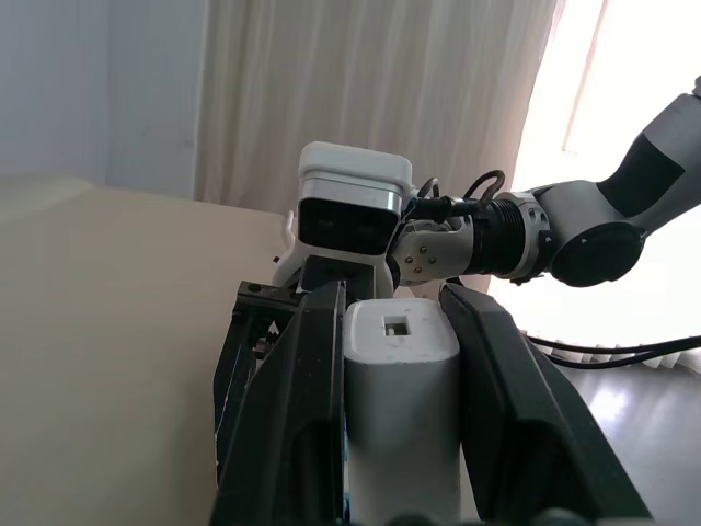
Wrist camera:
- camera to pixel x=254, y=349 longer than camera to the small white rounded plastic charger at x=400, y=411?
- yes
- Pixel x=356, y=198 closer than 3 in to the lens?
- no
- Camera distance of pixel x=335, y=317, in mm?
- Seen from the camera, pixel x=335, y=317 lies at a depth of 81 mm.
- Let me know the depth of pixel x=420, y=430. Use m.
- Pixel x=420, y=430 has a depth from the camera of 0.077 m.
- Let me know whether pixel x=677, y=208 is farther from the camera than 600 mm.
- no
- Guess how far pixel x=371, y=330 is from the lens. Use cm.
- The distance between the lens and pixel x=371, y=330 is 8.2 cm.
